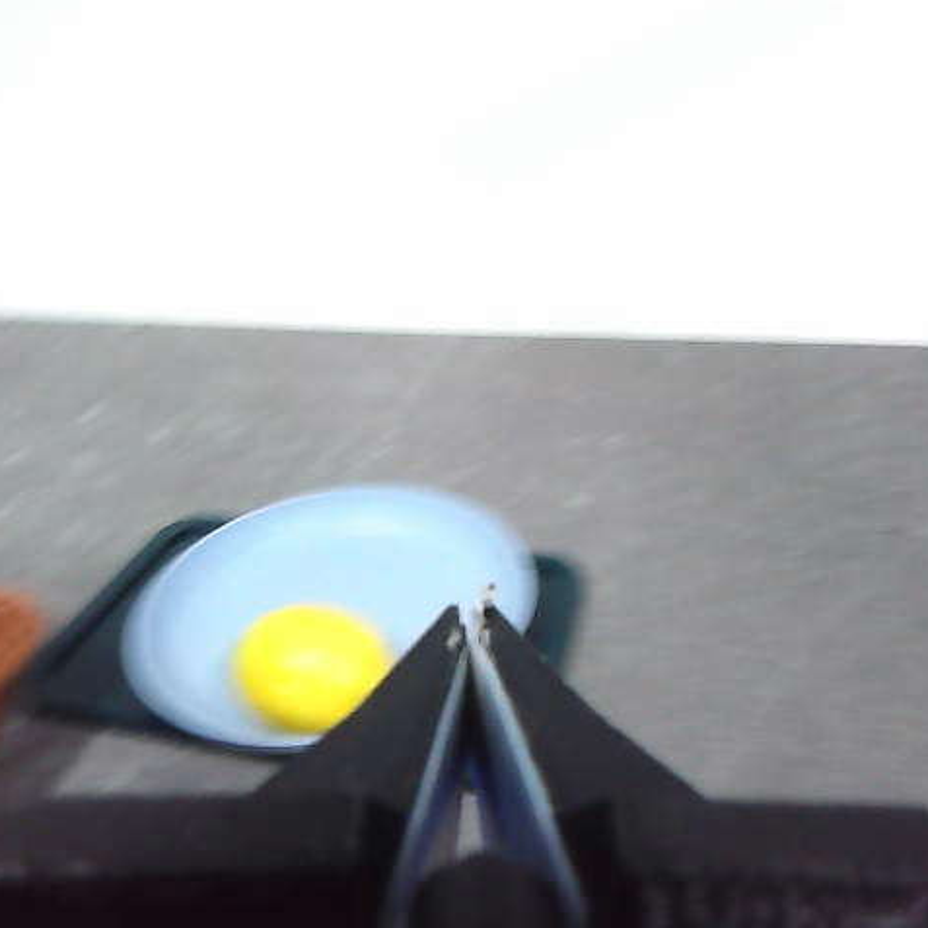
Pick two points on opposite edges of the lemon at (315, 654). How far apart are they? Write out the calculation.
Physical size ≈ 5.9 cm
Edge pixels: (255, 715), (355, 615)
Apparent size = √((355 - 255)² + (715 - 615)²) = 141 px
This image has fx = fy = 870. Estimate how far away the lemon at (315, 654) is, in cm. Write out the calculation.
Distance from the camera = focal length × physical size / apparent size = 870 × 5.9 / 141 = 36.4 cm
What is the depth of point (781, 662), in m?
0.43
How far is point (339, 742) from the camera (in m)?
0.09
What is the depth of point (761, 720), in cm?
40.3
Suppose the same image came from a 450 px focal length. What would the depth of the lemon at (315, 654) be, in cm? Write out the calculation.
Distance from the camera = focal length × physical size / apparent size = 450 × 5.9 / 141 = 18.8 cm
